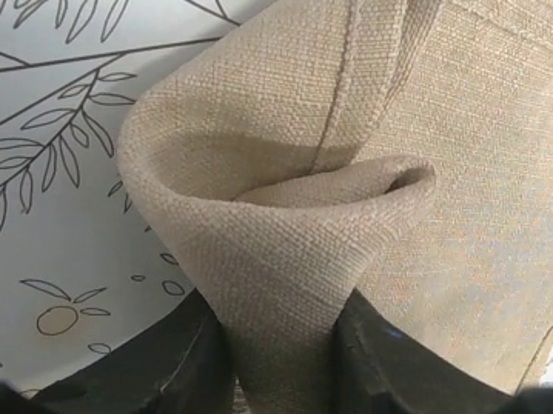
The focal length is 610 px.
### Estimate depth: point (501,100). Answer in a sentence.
Point (501,100) has a depth from the camera of 169 millimeters.

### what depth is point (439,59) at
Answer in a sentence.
Point (439,59) is at a depth of 148 millimeters.

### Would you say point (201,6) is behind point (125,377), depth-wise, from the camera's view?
Yes.

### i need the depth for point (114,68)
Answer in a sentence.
Point (114,68) sits 110 millimeters from the camera.

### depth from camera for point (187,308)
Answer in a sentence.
From the viewpoint of this photo, point (187,308) is 112 millimeters away.

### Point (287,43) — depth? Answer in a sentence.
Seen from the camera, point (287,43) lies at a depth of 115 millimeters.

